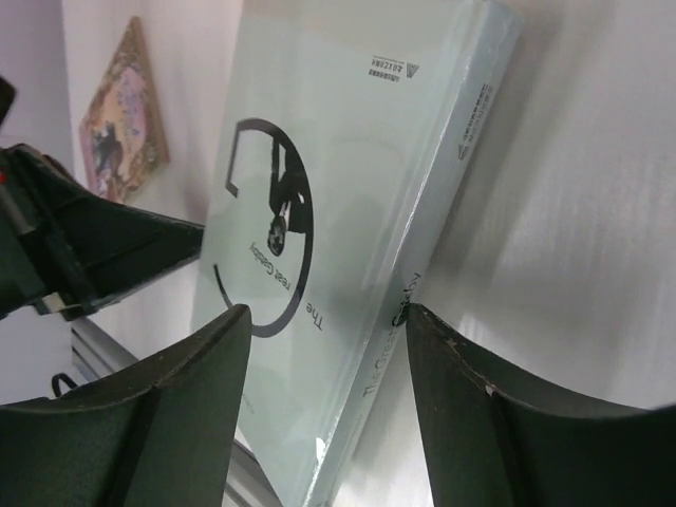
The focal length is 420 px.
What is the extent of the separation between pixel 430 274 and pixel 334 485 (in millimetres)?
103

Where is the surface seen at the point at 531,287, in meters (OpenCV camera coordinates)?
(0.064, 0.010, 0.136)

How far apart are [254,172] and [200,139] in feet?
0.358

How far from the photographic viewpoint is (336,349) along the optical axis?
0.524 feet

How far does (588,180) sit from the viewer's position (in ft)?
0.396

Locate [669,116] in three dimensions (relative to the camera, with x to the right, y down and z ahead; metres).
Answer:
(0.086, -0.037, 0.107)

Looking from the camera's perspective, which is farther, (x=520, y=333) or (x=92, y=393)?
(x=520, y=333)

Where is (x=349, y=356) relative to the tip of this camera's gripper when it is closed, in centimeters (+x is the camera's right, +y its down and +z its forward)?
(0.8, 1.7, 0.6)

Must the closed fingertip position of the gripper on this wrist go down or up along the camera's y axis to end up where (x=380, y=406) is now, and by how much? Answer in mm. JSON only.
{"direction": "down", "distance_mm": 48}

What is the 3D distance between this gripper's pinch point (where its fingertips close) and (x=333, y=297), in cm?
1.1

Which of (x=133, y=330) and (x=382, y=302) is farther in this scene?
(x=133, y=330)

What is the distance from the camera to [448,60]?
0.386 feet

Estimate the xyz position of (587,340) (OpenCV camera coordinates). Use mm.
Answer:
(76, 26, 125)

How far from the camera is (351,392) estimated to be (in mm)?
157

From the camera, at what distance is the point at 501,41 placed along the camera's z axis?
0.378ft

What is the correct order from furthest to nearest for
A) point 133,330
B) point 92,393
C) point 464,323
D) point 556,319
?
point 133,330 > point 464,323 > point 556,319 > point 92,393

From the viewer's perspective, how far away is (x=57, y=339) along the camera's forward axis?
2.008ft

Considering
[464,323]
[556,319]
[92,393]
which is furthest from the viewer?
[464,323]

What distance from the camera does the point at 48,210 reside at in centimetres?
22.7

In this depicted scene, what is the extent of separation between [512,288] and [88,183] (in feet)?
1.598

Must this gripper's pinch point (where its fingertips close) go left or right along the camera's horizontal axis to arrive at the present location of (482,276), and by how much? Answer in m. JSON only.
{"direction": "right", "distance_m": 0.055}

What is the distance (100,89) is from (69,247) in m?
0.261

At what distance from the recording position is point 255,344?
0.672 feet

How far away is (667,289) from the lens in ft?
0.362

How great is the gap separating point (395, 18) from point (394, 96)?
0.025 metres

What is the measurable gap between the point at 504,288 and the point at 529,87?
66mm

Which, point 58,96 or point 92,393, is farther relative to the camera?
point 58,96
